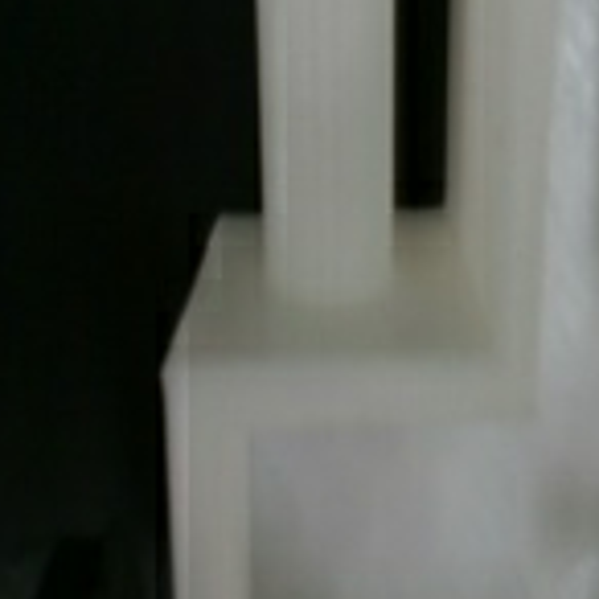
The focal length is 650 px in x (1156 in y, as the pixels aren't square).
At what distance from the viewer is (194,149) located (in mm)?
86

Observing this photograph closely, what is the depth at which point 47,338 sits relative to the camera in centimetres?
9.2

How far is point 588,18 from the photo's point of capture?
0.078 meters

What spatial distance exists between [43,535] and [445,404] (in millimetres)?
63

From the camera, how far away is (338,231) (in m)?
0.068

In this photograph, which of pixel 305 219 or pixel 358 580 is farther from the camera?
pixel 358 580

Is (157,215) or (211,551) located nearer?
(211,551)

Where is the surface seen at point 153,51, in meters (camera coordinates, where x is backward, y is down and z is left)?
(-0.084, -0.018, 0.018)

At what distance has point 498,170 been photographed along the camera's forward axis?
5.9 centimetres

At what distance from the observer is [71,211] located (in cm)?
8.8

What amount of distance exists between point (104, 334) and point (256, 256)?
0.025m

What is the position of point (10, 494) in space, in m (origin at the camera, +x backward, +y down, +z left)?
(-0.096, 0.015, 0.040)

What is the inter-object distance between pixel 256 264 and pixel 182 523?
20mm

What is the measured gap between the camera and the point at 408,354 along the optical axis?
6.1 centimetres

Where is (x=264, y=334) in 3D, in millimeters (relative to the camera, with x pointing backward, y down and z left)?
(-65, 2, 3)

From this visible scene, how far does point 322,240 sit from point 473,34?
0.022 meters

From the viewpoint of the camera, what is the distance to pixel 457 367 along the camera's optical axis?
2.35 inches

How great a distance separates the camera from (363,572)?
0.094 m

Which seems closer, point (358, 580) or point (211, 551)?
point (211, 551)

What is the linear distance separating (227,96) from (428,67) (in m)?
0.026
